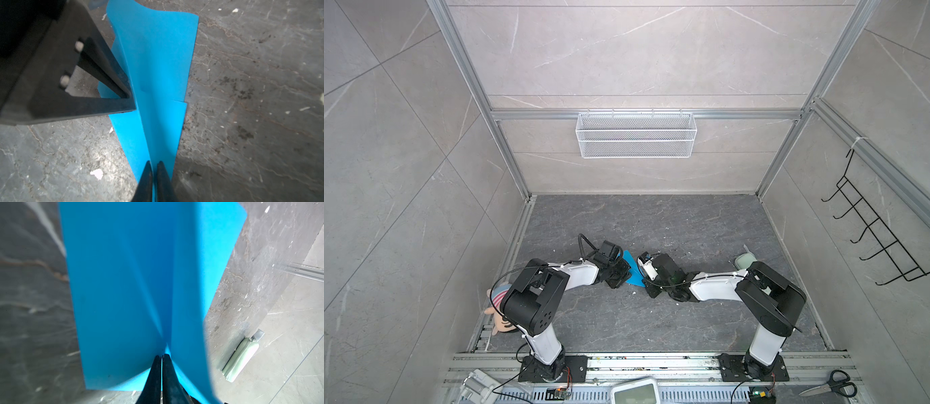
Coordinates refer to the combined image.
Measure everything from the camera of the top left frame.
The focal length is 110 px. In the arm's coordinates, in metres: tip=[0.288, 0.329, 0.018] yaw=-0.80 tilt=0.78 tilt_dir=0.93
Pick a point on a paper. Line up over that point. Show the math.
Paper: at (158, 69)
Going straight down, the gripper lands at: (155, 164)
Gap right in the picture ≈ 0.004 m
Gap up in the picture ≈ 0.086 m
Picture right, in the arm's axes = (cos(yaw), sin(yaw)) = (cos(-0.80), sin(-0.80)) = (0.697, -0.717)
Picture up, in the arm's axes = (-sin(yaw), cos(yaw)) = (0.717, 0.697)
Move = gap right × picture right + gap up × picture up = 0.004 × (0.697, -0.717) + 0.086 × (0.717, 0.697) = (0.064, 0.057) m
New position = tip + move = (0.288, 0.329) + (0.064, 0.057) = (0.352, 0.386) m
Length of the move = √(0.064² + 0.057²) = 0.086 m
Lined up before the move (within 0.02 m)? 0.086 ≥ 0.02, so no
